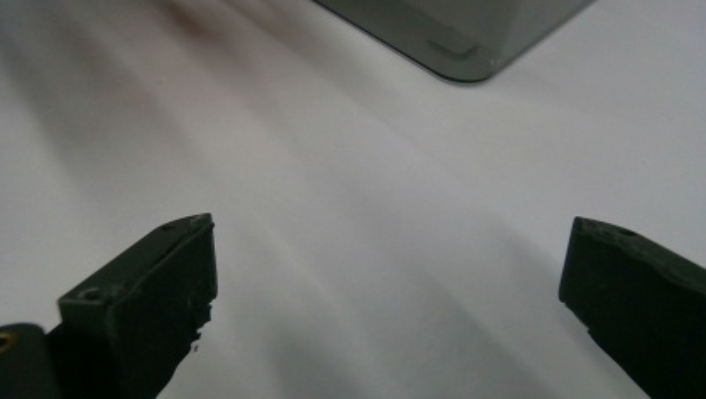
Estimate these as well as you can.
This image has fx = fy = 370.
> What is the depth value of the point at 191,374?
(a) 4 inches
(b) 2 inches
a
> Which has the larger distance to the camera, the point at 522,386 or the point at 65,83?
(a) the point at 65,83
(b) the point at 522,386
a
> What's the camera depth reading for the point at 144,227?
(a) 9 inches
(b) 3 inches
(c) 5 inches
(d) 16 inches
c
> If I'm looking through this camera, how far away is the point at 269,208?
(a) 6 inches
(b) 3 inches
a
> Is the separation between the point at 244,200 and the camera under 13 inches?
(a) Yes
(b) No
a
